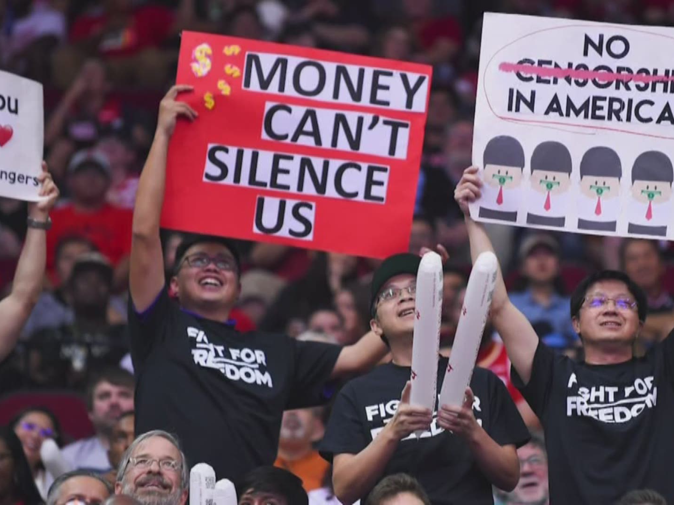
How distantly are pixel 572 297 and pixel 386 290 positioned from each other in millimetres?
837

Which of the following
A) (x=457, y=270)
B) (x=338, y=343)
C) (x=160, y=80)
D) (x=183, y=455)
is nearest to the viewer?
(x=183, y=455)

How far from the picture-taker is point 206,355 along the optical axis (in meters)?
15.3

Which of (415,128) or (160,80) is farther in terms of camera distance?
(160,80)

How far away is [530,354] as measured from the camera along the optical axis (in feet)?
47.5

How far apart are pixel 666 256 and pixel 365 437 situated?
32.3 feet

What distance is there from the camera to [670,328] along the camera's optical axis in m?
21.0

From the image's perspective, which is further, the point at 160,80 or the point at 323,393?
the point at 160,80

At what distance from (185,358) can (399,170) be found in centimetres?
158

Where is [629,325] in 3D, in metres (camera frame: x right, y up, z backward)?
(1.24, -0.31, -14.53)

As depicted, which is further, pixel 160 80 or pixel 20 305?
pixel 160 80

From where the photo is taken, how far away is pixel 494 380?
14508 mm

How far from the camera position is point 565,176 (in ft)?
48.8

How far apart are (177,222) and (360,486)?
270 centimetres

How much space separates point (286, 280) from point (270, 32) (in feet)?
17.5

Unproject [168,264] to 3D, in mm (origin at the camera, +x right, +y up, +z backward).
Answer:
(-1081, -80, -22093)

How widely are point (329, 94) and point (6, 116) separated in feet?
5.22

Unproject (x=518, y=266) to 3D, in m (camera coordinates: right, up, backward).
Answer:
(1.20, -0.09, -22.67)

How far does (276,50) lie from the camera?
16406 mm

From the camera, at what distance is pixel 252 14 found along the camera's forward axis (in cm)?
2742

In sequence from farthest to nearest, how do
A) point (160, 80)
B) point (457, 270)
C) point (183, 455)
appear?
point (160, 80), point (457, 270), point (183, 455)

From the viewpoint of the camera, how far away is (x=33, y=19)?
2855 cm

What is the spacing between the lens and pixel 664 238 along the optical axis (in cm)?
1474
